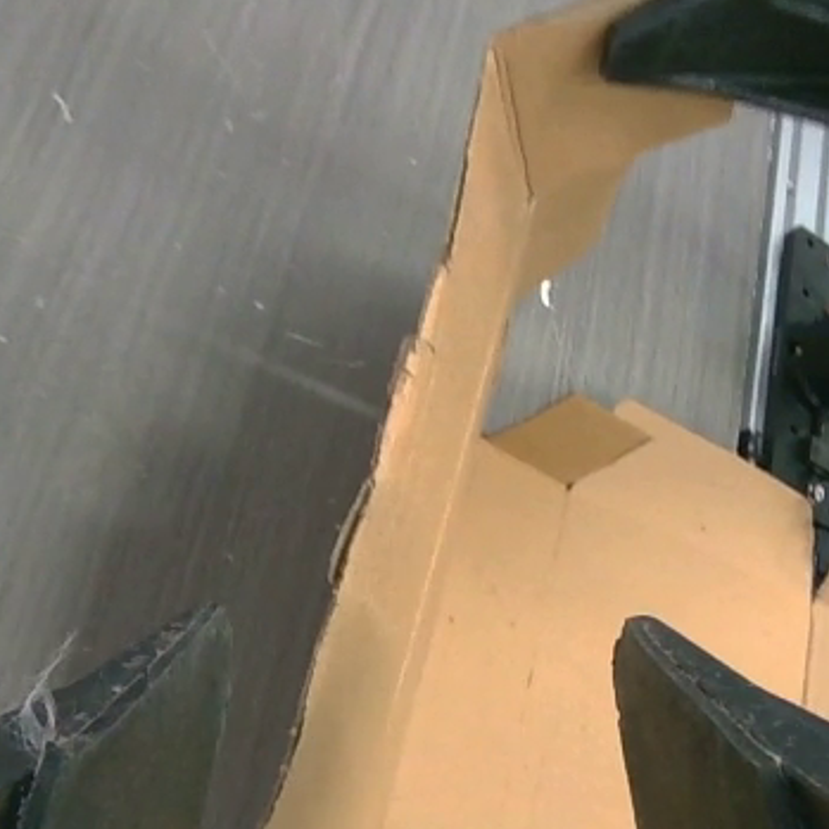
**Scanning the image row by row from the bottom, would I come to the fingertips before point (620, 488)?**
yes

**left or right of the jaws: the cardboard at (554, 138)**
right

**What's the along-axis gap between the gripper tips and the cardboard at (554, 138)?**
13.5 centimetres

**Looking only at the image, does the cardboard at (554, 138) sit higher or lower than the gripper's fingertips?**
higher

